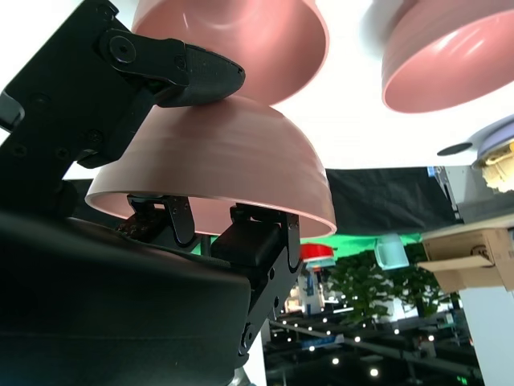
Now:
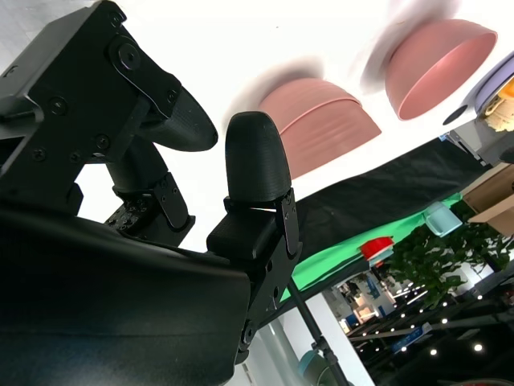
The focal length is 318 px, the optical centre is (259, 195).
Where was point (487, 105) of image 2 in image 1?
[491, 153]
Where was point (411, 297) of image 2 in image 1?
[339, 307]
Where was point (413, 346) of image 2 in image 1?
[320, 350]
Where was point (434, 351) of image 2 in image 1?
[336, 361]
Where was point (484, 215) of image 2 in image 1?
[434, 265]
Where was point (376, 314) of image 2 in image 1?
[302, 309]
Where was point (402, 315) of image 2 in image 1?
[324, 320]
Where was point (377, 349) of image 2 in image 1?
[289, 339]
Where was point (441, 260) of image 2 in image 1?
[378, 287]
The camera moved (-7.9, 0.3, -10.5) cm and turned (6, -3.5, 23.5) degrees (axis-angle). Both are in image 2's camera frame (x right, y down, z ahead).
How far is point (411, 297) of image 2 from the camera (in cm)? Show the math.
Same point in image 1: (339, 307)
Lens distortion: small
Without the rotation = (339, 307) rotated by (-6, 3.5, -23.5) degrees = (411, 299)
Parallax in y = 299 - 297 = 2 px, too small to triangulate
Depth by eye ≈ 498.4 cm
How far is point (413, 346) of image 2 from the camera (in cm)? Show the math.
Same point in image 1: (320, 350)
Lens distortion: small
Without the rotation = (320, 350) rotated by (-6, 3.5, -23.5) degrees = (412, 351)
Parallax in y = 351 - 346 = 5 px, too small to triangulate
Depth by eye ≈ 504.6 cm
